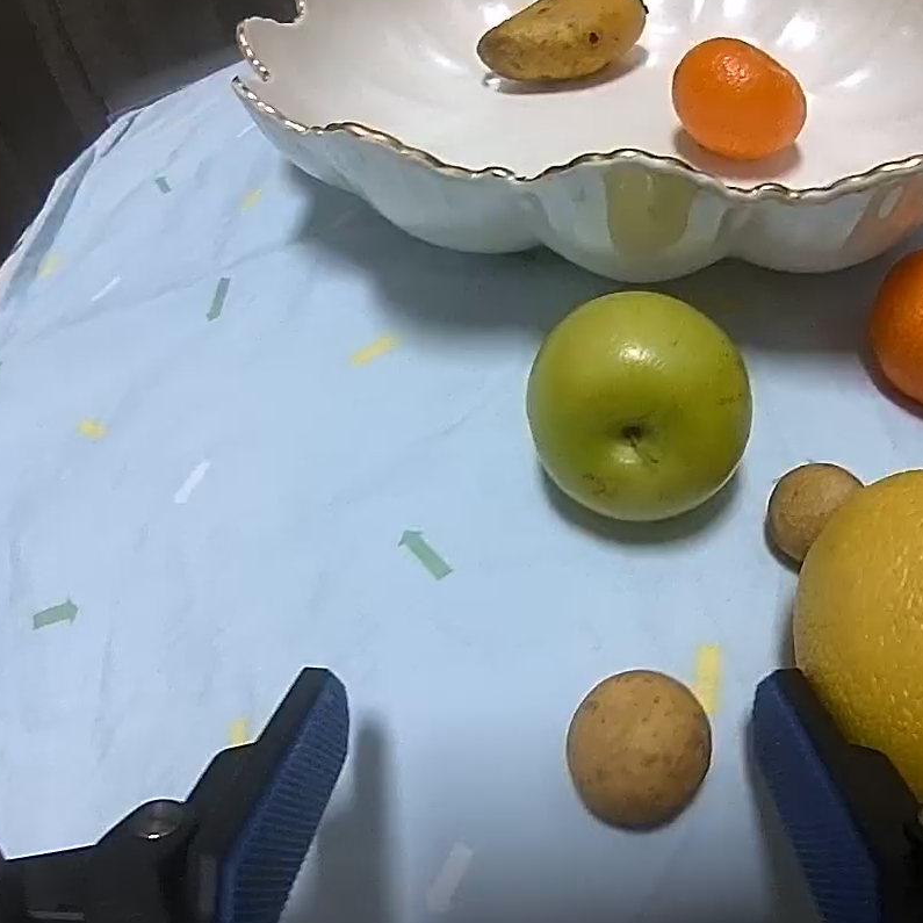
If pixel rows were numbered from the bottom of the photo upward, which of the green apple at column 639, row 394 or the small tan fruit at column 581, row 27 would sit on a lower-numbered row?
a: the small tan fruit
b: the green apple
b

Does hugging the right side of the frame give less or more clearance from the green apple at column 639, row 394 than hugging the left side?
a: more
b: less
b

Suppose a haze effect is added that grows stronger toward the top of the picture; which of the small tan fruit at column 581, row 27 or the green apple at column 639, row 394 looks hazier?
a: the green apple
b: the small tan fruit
b

